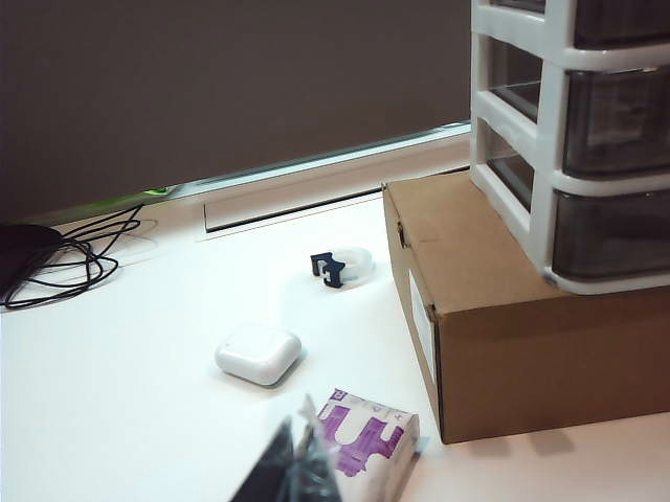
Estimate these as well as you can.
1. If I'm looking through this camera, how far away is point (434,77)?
It's roughly 0.663 meters from the lens.
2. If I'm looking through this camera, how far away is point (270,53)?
It's roughly 0.602 meters from the lens.
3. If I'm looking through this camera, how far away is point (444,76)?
It's roughly 0.665 meters from the lens.
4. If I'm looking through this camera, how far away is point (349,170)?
It's roughly 0.644 meters from the lens.
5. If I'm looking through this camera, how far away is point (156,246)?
It's roughly 0.524 meters from the lens.
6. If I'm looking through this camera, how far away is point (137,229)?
It's roughly 0.571 meters from the lens.
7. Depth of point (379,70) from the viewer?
I'd say 0.641 meters.
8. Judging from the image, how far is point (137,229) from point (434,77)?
Just about 0.441 meters.
